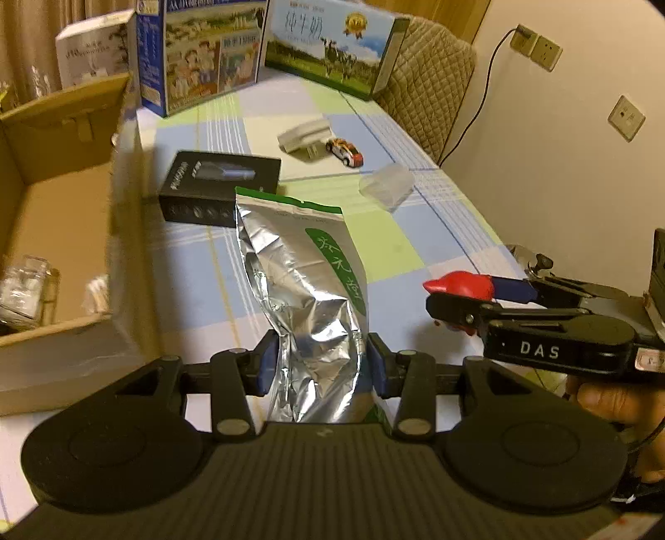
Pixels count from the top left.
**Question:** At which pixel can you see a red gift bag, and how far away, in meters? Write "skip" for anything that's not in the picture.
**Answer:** skip

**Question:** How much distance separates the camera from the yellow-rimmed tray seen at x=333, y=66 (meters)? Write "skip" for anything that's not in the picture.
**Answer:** skip

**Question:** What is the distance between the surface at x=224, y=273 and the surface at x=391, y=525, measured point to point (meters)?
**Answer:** 0.284 m

